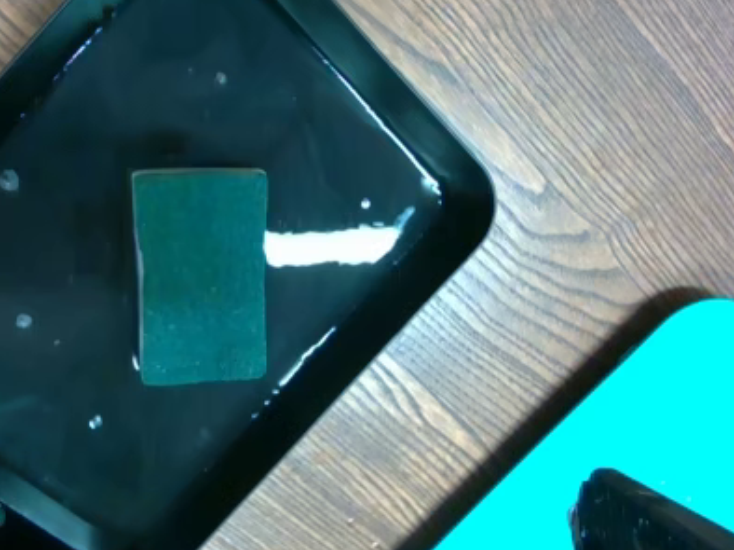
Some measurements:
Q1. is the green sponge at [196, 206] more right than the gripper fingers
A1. no

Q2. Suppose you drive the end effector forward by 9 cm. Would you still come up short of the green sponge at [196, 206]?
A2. yes

